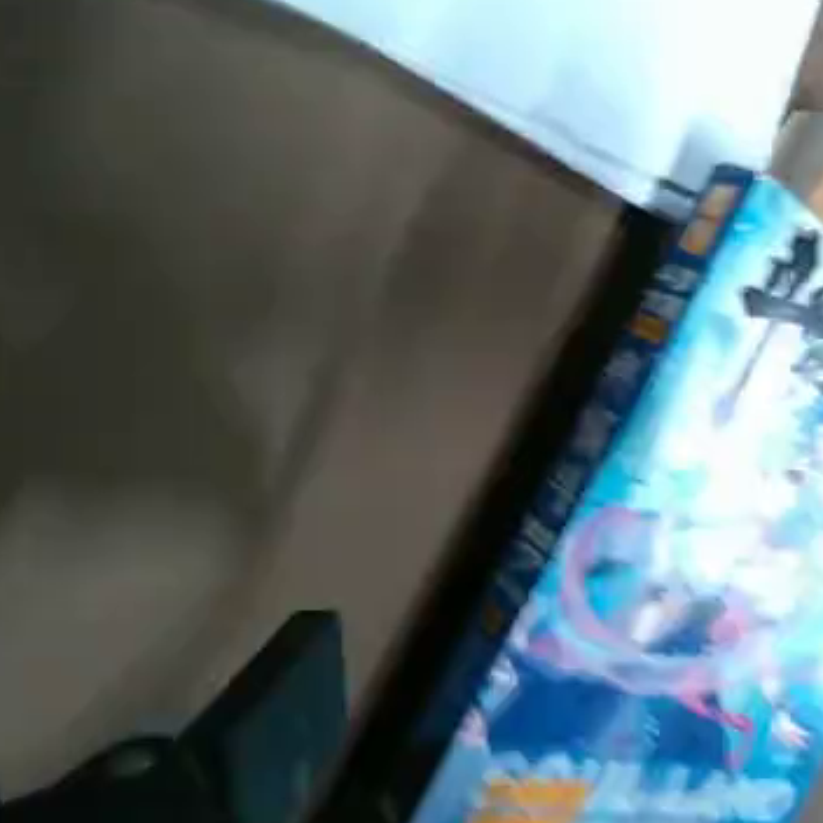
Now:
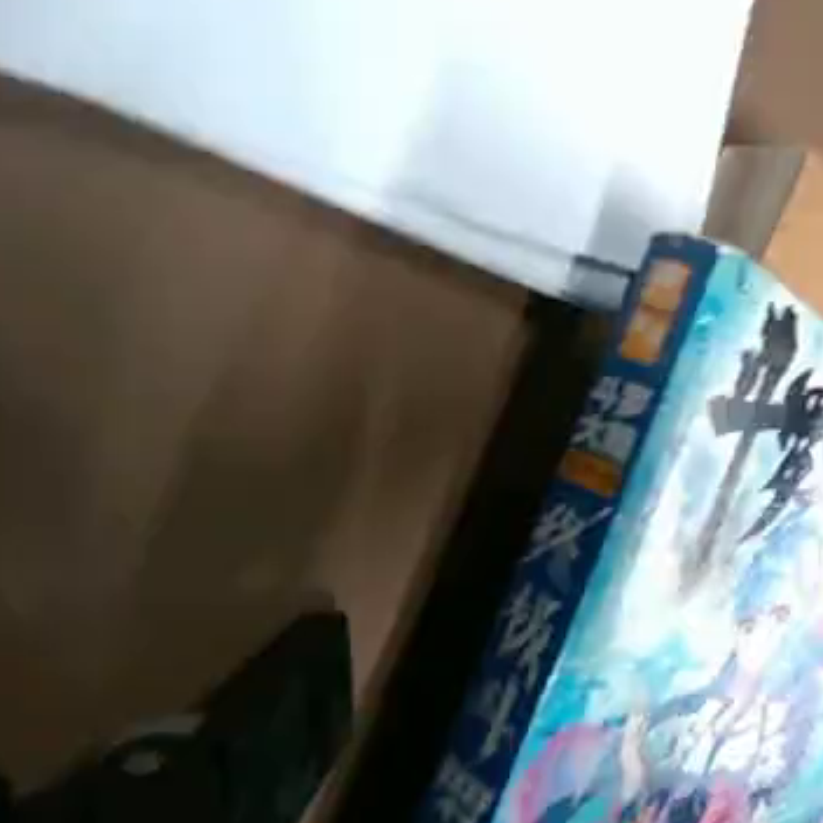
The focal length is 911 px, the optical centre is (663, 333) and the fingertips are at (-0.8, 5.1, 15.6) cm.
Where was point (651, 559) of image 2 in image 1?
[687, 399]
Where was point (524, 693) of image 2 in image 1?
[586, 475]
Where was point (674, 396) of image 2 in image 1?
[713, 279]
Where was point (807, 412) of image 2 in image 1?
out of view
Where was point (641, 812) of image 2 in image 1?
[667, 596]
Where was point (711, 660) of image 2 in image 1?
[732, 494]
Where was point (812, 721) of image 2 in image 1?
[817, 576]
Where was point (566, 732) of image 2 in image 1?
[613, 509]
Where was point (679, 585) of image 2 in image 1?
[709, 426]
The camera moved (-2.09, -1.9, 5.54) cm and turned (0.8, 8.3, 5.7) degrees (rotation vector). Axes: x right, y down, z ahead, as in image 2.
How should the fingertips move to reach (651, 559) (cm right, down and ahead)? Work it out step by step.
Same point in image 1: (687, 399)
Lens distortion: small
With the camera's turn undone = (687, 399) rotated by (-0.8, -8.3, -5.7) degrees = (562, 416)
Disparity in y = 416 − 559 = -143 px
Pixels from centre = 416 − 333 = 83 px
Depth = (focal length × move down − pixels from centre × move ahead) ÷ disparity = (911 × (-1.9) − 83 × 5.54) ÷ (-143) = (-1730.9 − 459.82) ÷ (-143) = -2190.72 ÷ (-143) = 15.3 cm
Right of the camera = (x − centre x) × depth ÷ focal length = (651 − 663) × 15.3 ÷ 911 = -0.2 cm
Down from the camera = (y − centre y) × depth ÷ focal length = (559 − 333) × 15.3 ÷ 911 = 3.8 cm
From the fingertips = (right, down, depth) − fingertips = (-0.2, 3.8, 15.3) − (-0.8, 5.1, 15.6) = (0.6, -1.3, -0.3) cm
Would closing now pinch that exact spot? maybe
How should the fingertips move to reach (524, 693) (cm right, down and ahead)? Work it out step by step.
Same point in image 1: (586, 475)
Lens distortion: small
With the camera's turn undone = (586, 475) rotated by (-0.8, -8.3, -5.7) degrees = (466, 505)
Disparity in y = 505 − 693 = -188 px
Pixels from centre = 505 − 333 = 172 px
Depth = (focal length × move down − pixels from centre × move ahead) ÷ disparity = (911 × (-1.9) − 172 × 5.54) ÷ (-188) = (-1730.9 − 952.88) ÷ (-188) = -2683.78 ÷ (-188) = 14.3 cm
Right of the camera = (x − centre x) × depth ÷ focal length = (524 − 663) × 14.3 ÷ 911 = -2.2 cm
Down from the camera = (y − centre y) × depth ÷ focal length = (693 − 333) × 14.3 ÷ 911 = 5.7 cm
From the fingertips = (right, down, depth) − fingertips = (-2.2, 5.7, 14.3) − (-0.8, 5.1, 15.6) = (-1.4, 0.6, -1.3) cm
Would closing now pinch that exact spot? yes
